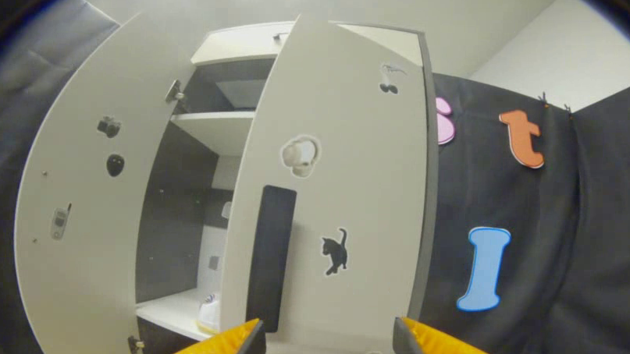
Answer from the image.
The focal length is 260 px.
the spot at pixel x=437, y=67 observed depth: 191.6 centimetres.
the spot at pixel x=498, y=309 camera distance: 54.6 centimetres.
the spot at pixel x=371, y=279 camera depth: 28.3 centimetres.
